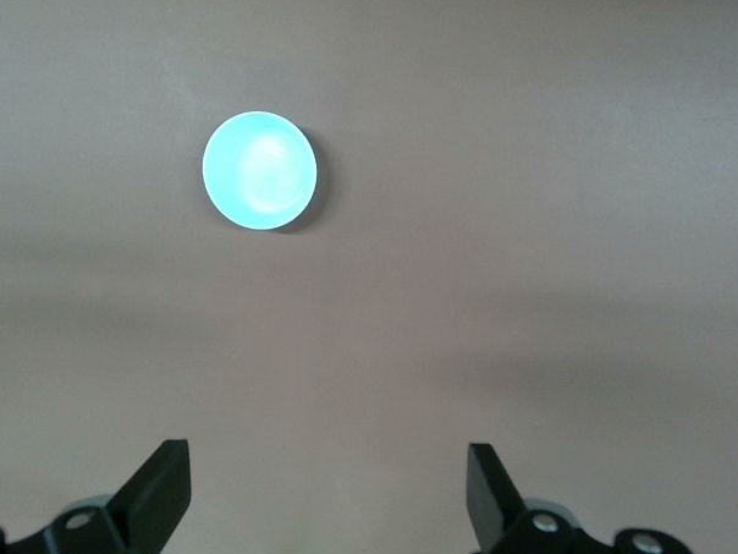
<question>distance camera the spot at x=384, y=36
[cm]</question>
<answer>49.6</answer>
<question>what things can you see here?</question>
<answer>a light aqua bowl, two gripper fingers, a plain greyish surface</answer>
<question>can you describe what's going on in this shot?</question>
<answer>a round, bright aqua bowl sits alone on a plain greyish surface, casting a soft shadow to its right. two black gripper fingers poke in from the bottom corners, and they aren't holding anything.</answer>
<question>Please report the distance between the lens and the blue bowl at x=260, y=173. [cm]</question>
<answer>52.8</answer>
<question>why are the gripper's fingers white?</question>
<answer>they're not, they're black</answer>
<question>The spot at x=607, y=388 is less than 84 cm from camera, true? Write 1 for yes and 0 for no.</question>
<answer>1</answer>
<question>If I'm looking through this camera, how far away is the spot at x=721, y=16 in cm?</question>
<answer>47.7</answer>
